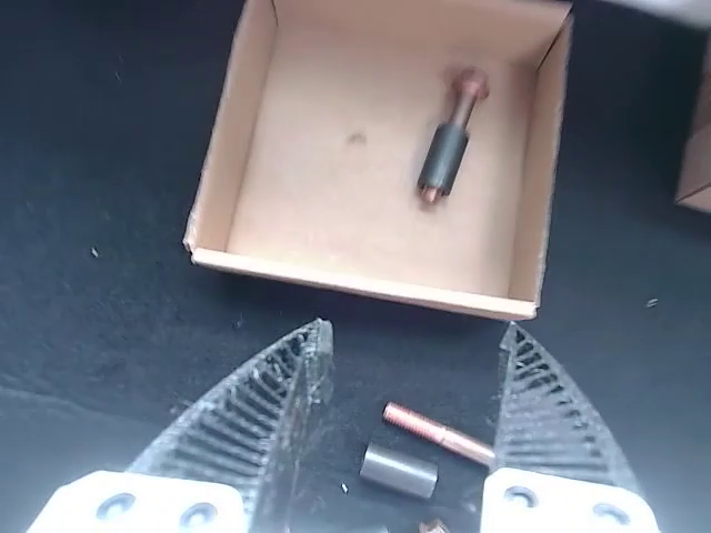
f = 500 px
- depth from camera for the dark sleeve located at column 447, row 144
I need it in cm. Reply in plain English.
- The camera is 27.0 centimetres from the dark sleeve located at column 447, row 144.
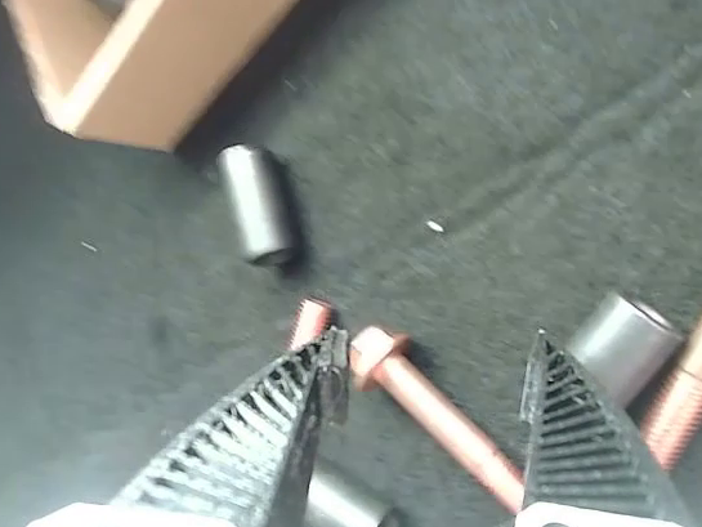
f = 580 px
- depth from camera for the dark sleeve located at column 348, row 514
I need it in cm. Reply in plain English.
- The camera is 16.5 centimetres from the dark sleeve located at column 348, row 514.
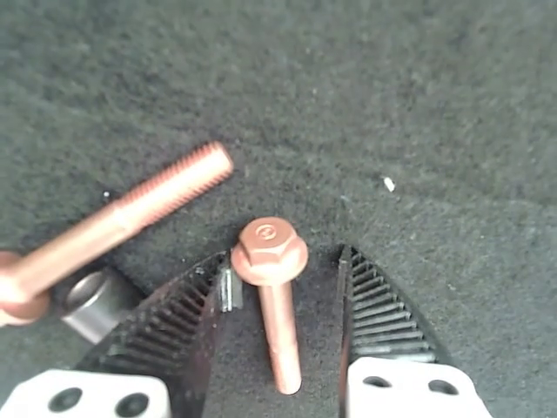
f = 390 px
- depth from camera for the copper bolt located at column 271, row 295
I need it in cm. Reply in plain English.
- The camera is 11.1 centimetres from the copper bolt located at column 271, row 295.
